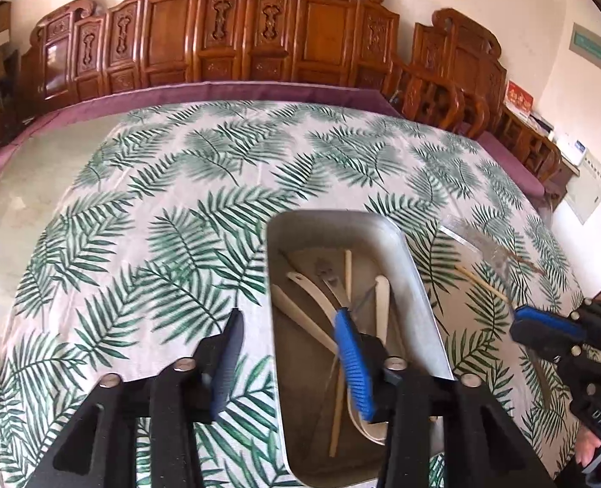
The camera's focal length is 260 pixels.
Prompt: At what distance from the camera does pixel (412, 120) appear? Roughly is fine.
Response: about 0.88 m

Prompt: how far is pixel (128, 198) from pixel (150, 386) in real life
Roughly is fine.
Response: about 0.29 m

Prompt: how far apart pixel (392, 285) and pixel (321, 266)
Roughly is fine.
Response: about 0.07 m

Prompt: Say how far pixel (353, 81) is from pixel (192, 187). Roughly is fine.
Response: about 1.08 m

